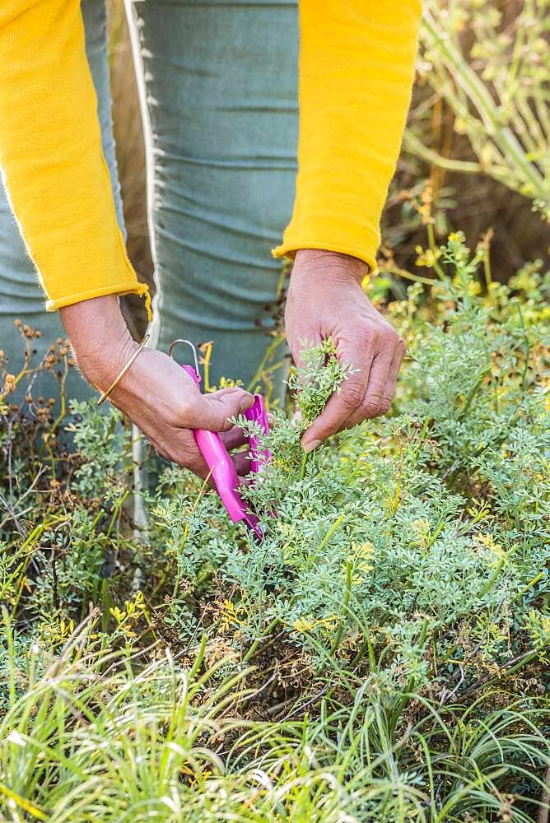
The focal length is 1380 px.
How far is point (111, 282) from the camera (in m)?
1.024
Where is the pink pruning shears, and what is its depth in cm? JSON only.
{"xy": [222, 456], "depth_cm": 102.0}
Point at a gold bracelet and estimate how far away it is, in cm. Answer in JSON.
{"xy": [123, 370], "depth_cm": 101.6}
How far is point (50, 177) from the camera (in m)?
1.007
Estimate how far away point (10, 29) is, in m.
0.982
